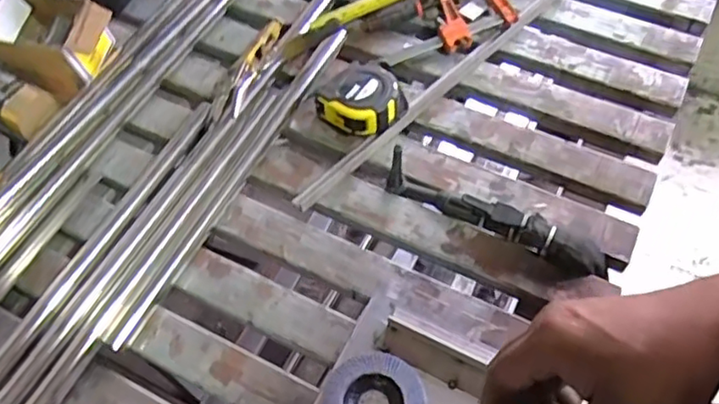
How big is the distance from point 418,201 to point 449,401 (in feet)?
0.728

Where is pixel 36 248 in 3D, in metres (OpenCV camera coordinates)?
(-0.367, 0.052, 0.714)

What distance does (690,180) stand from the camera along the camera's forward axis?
1.662 metres

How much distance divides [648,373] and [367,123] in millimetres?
447

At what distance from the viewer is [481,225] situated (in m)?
0.681

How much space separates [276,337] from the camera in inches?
25.26

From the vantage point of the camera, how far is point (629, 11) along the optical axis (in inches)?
32.60

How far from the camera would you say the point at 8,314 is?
0.664 metres

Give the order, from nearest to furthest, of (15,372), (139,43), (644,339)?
(644,339)
(15,372)
(139,43)

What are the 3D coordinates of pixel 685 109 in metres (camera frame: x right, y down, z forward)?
(0.912, -0.257, 1.762)

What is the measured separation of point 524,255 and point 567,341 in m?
0.318

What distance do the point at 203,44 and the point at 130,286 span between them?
35.5cm

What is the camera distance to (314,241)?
68.9cm

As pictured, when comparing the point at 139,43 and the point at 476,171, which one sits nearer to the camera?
the point at 476,171

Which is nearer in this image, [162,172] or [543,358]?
[543,358]

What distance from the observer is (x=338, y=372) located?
1.970 ft

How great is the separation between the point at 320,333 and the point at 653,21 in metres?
0.588

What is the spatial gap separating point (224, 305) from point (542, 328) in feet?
1.256

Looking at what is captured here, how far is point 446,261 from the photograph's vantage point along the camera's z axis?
0.670 m

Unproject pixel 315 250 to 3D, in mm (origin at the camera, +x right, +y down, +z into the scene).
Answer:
(-47, 53, 682)

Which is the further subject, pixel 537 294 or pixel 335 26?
pixel 335 26

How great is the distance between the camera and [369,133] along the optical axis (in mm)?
740

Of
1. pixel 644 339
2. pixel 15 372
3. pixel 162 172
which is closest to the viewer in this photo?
pixel 644 339
